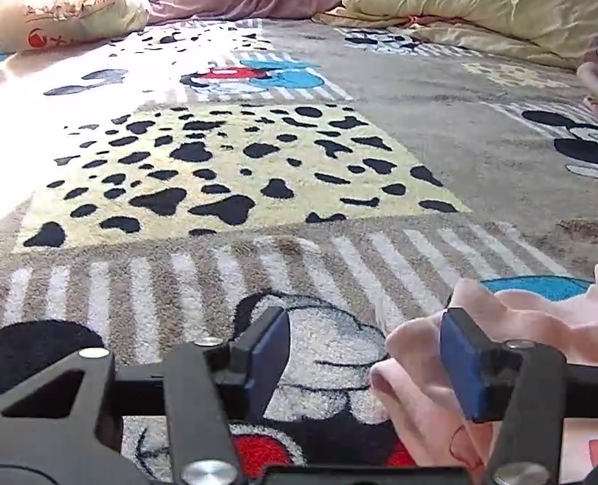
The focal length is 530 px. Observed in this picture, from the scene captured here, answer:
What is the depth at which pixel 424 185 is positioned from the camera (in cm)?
38.4

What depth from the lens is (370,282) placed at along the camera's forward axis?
0.28 m

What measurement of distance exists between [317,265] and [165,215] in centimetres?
10.9

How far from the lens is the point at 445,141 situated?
0.47m

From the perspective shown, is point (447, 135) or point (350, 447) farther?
point (447, 135)

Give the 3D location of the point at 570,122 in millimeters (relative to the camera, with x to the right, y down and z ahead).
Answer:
(318, -139, 550)

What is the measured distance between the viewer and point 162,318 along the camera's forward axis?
0.25 meters

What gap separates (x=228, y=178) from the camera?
14.80 inches

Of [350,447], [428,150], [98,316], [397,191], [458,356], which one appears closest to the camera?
[458,356]

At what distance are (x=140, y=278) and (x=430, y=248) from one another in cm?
16.7

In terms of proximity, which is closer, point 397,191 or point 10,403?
point 10,403

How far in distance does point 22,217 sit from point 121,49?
23.47 inches

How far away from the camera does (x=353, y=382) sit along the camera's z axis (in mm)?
216

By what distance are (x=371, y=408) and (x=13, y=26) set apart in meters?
0.97

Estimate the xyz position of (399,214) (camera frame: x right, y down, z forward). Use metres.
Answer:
(0.066, -0.018, 0.343)

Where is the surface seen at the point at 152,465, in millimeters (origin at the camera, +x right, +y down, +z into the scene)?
(-55, 81, 174)

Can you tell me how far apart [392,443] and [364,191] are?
0.700 ft

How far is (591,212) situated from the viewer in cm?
36.1

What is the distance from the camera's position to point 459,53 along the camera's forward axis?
88.9 cm

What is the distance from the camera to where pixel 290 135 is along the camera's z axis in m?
0.45

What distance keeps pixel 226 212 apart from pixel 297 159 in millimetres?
100

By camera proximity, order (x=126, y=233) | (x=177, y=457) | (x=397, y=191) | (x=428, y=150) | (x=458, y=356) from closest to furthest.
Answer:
(x=177, y=457) → (x=458, y=356) → (x=126, y=233) → (x=397, y=191) → (x=428, y=150)
